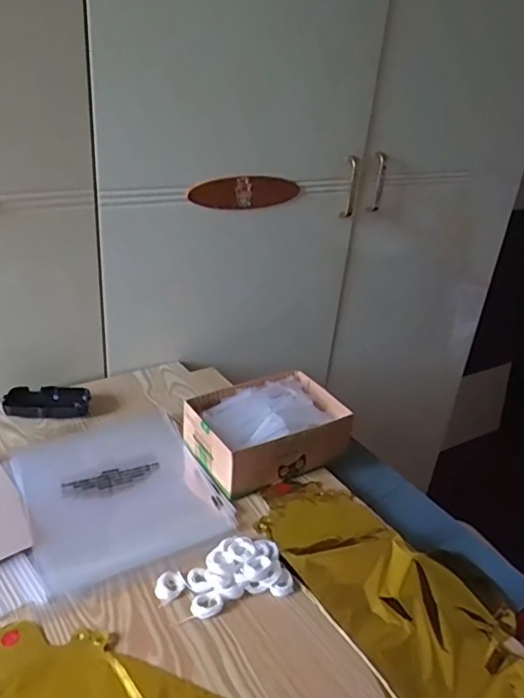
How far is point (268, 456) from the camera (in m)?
0.677
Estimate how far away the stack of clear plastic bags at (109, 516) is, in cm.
65.2
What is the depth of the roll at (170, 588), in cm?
53.7
